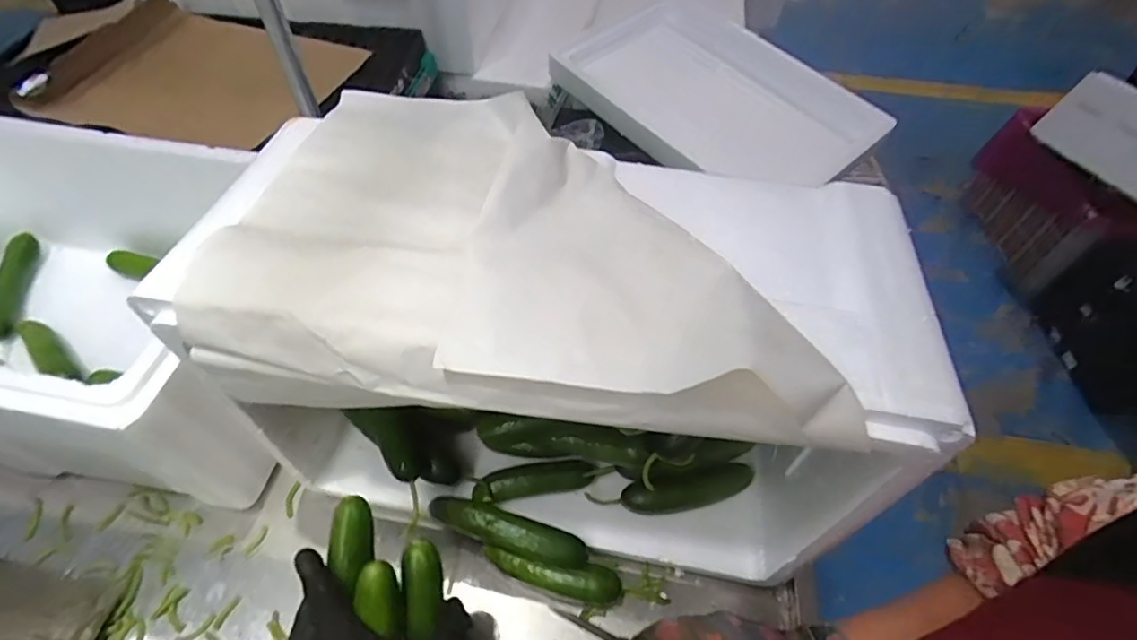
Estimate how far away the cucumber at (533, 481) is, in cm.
50.1
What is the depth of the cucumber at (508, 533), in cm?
47.4
